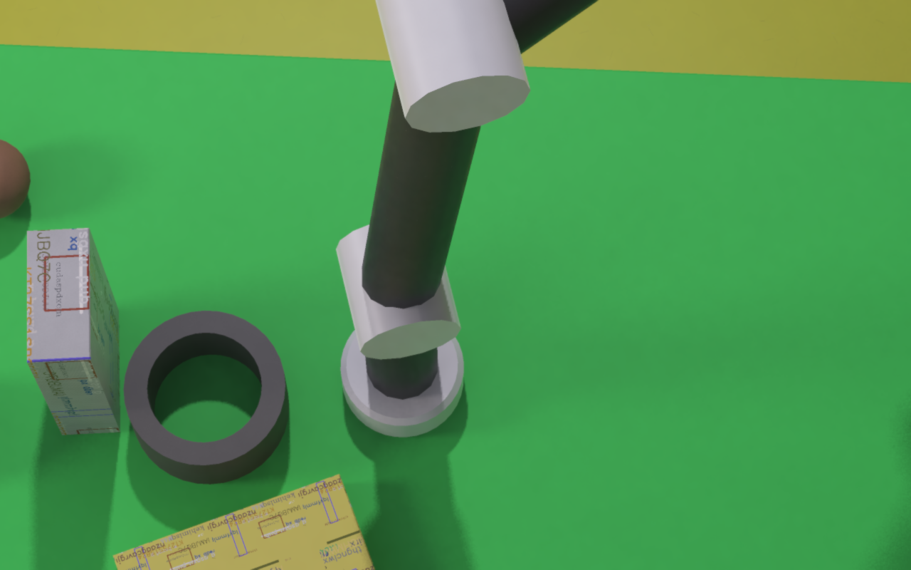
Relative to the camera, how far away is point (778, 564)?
179.1 cm

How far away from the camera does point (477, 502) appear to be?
5.921 ft

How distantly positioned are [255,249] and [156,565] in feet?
0.78

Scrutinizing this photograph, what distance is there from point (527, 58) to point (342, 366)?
82.8cm

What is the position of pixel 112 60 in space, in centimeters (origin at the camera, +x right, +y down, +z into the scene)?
(-24.4, -16.0, 191.1)

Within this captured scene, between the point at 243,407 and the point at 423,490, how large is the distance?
13.5cm

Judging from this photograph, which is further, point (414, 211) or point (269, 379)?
point (269, 379)

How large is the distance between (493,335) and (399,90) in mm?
545

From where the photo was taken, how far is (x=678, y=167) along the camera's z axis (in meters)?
1.89

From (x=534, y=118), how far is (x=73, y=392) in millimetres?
392

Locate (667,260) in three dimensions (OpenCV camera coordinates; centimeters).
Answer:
(14.7, -1.7, 186.2)

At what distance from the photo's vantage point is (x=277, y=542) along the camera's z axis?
1.77 m

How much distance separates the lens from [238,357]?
182.8 cm

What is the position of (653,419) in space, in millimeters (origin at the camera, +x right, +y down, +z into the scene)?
(134, 91, 1824)

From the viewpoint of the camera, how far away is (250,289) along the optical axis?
1854mm

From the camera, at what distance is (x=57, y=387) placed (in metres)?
1.72

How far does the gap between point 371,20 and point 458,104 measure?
1282 mm

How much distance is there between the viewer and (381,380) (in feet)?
5.79

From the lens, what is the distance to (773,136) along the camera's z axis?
74.54 inches

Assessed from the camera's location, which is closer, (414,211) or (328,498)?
(414,211)
